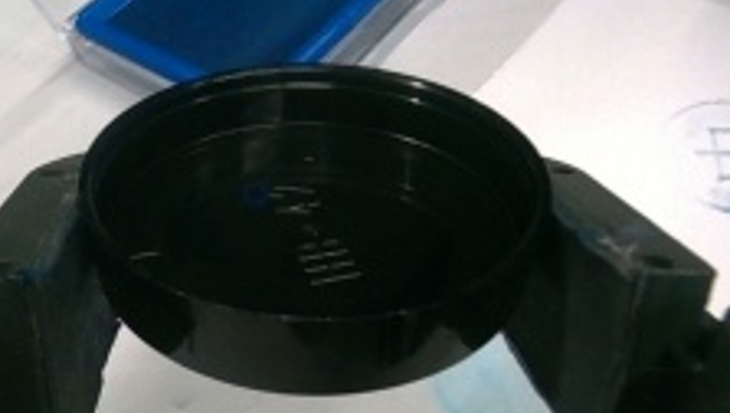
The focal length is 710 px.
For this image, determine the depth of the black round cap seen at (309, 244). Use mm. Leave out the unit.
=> 90
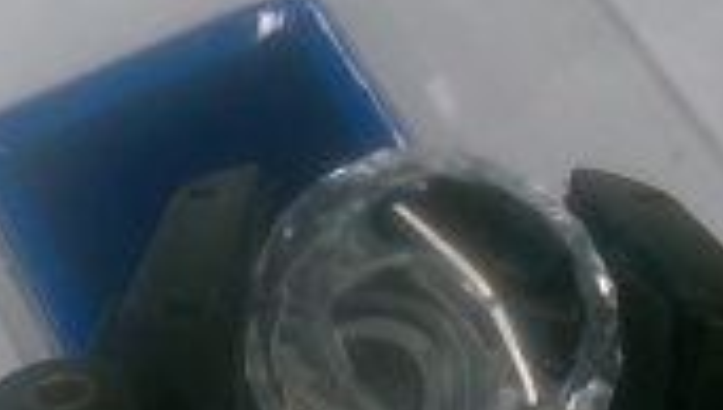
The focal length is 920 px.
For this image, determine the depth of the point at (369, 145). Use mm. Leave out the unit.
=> 198
